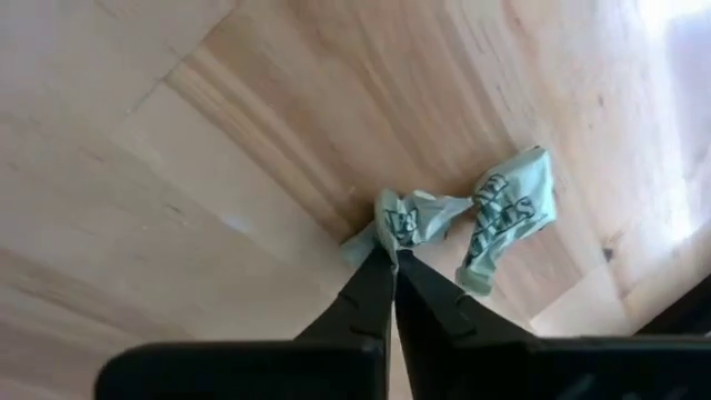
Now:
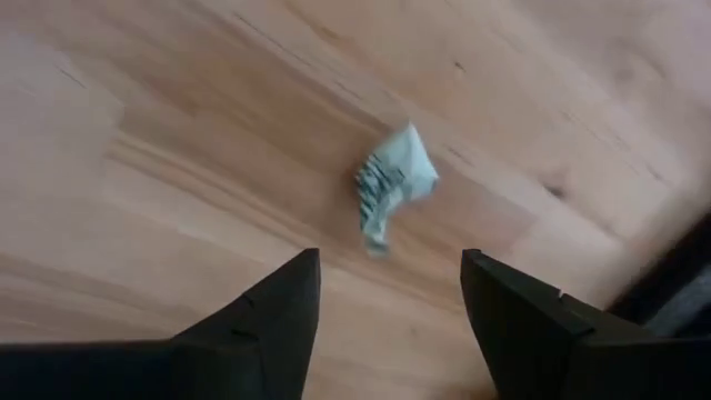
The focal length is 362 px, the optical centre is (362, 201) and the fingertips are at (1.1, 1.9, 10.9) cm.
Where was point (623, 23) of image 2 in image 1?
out of view
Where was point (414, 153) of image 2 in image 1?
[545, 188]
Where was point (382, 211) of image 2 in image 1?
[497, 247]
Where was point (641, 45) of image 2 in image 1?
out of view
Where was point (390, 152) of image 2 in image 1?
[522, 178]
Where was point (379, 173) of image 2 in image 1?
[504, 200]
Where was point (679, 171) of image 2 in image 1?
[690, 255]
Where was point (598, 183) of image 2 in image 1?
[636, 252]
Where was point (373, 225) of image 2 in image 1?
[484, 261]
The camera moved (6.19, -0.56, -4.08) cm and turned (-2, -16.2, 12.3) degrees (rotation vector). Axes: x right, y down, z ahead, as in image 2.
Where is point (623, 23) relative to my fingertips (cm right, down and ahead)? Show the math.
Same point in image 1: out of view, so can't triangulate
Depth by eye ≈ 13.4 cm
Right of the camera ≈ 9.8 cm
Down from the camera ≈ -6.7 cm
From the fingertips = (right, down, depth) − fingertips = (9.8, -6.7, 13.4) − (1.1, 1.9, 10.9) = (8.7, -8.6, 2.5) cm
Would the fingertips close on that exact spot? no
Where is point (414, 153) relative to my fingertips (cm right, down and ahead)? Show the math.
Same point in image 1: (545, 188)
Lens distortion: small
With the camera's turn undone = (545, 188) rotated by (2, 16.2, -12.3) degrees = (689, 111)
Disparity in x = 689 − 414 = 275 px
Pixels from centre = 689 − 362 = 327 px
Depth = (focal length × move right − pixels from centre × move ahead) ÷ disparity = (362 × 6.19 − 327 × (-4.08)) ÷ 275 = (2240.78 − (-1334.16)) ÷ 275 = 3574.94 ÷ 275 = 13.0 cm
Right of the camera = (x − centre x) × depth ÷ focal length = (414 − 362) × 13.0 ÷ 362 = 1.9 cm
Down from the camera = (y − centre y) × depth ÷ focal length = (153 − 201) × 13.0 ÷ 362 = -1.7 cm
From the fingertips = (right, down, depth) − fingertips = (1.9, -1.7, 13.0) − (1.1, 1.9, 10.9) = (0.8, -3.6, 2.1) cm
Would the fingertips close on that exact spot? no
